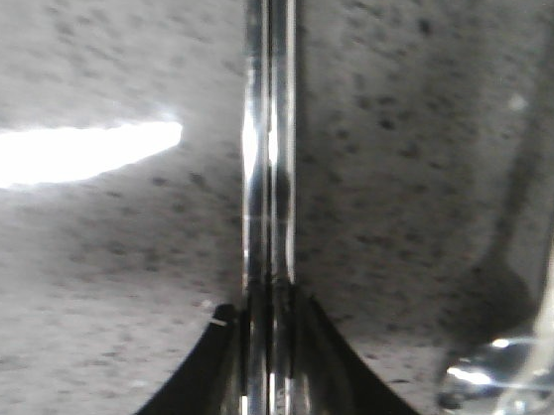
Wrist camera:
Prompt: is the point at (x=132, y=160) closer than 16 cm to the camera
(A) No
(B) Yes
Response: (B)

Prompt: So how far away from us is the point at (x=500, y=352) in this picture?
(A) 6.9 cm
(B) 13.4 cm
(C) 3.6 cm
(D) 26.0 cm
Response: (B)

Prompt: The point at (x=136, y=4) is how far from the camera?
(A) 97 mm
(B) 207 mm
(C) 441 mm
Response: (A)

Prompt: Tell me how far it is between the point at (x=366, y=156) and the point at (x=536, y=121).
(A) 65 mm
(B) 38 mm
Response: (B)

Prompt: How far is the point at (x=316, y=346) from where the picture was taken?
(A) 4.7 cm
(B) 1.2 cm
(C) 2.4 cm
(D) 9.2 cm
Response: (D)

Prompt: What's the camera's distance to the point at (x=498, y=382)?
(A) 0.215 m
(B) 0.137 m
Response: (B)

